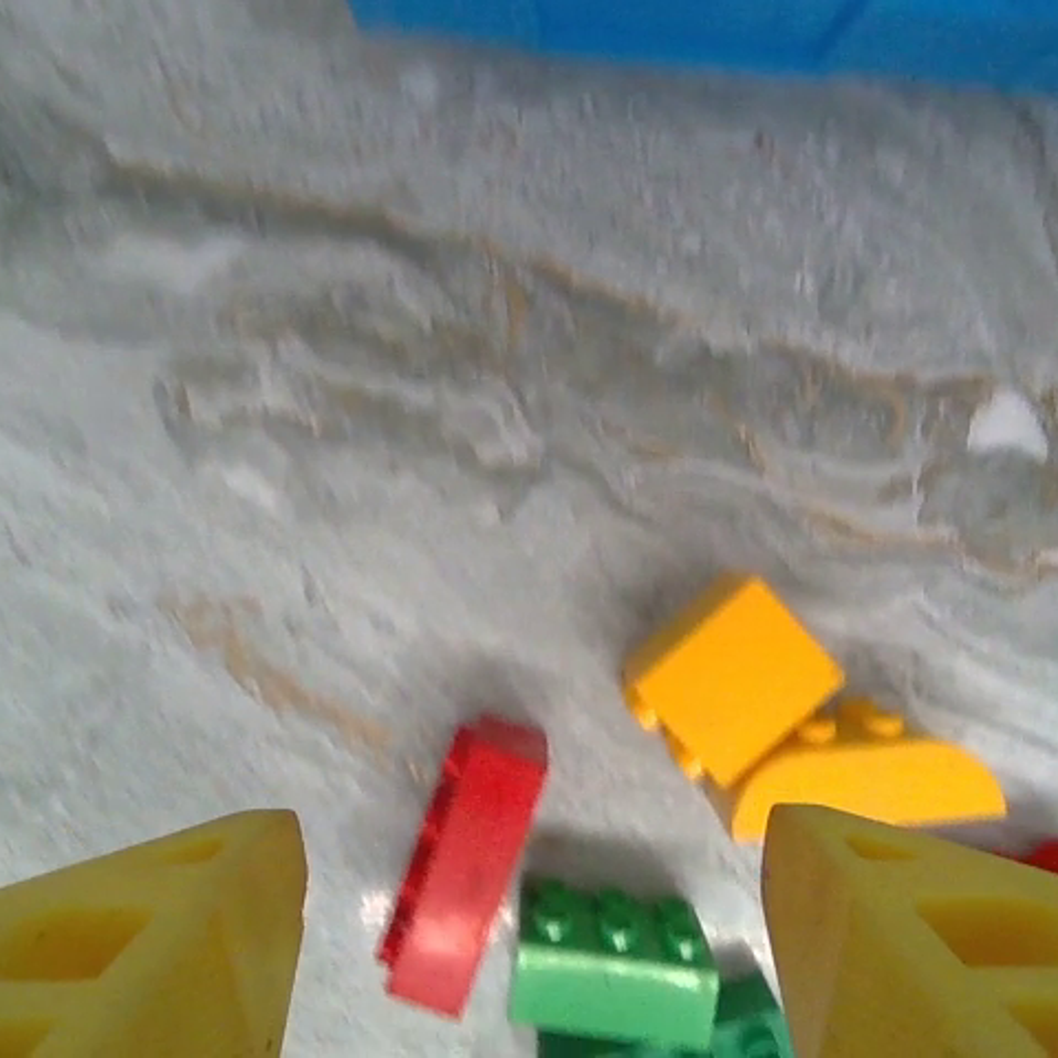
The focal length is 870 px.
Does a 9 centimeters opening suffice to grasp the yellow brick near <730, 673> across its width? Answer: yes
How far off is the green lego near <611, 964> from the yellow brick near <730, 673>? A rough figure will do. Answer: Somewhere around 7 centimeters.
